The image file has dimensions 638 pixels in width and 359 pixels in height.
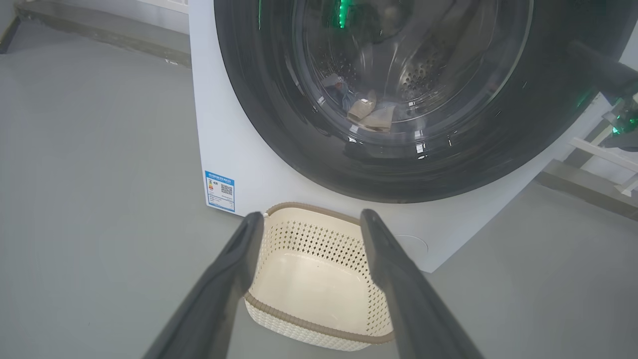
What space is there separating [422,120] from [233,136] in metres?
0.329

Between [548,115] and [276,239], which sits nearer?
[548,115]

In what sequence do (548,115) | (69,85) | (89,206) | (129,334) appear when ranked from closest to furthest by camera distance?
1. (548,115)
2. (129,334)
3. (89,206)
4. (69,85)

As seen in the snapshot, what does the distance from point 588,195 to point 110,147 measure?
194.2cm

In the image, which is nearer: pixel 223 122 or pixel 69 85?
pixel 223 122

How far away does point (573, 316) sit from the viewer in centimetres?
59.1

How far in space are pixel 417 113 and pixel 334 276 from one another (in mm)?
394

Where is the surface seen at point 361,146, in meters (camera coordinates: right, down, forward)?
(0.068, -0.043, 0.395)

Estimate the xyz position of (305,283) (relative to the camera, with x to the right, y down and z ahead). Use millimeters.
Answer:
(-30, 241, 532)

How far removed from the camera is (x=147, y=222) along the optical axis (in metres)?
0.536

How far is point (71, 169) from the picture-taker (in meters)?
0.588

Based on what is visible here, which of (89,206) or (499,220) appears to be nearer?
(89,206)

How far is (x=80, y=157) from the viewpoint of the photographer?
621 mm

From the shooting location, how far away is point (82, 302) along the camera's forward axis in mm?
392

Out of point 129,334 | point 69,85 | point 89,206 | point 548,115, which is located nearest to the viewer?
point 548,115

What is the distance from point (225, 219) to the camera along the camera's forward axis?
1.951 ft

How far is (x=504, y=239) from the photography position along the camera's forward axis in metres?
0.763

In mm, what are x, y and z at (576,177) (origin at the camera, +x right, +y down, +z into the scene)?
(1278, 17, 1150)

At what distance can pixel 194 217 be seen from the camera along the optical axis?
0.576 meters

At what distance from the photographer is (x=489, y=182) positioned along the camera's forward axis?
13.81 inches

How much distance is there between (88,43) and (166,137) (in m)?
0.754

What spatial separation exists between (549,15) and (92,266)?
2.572 feet

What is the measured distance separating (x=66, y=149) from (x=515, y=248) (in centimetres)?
134.0
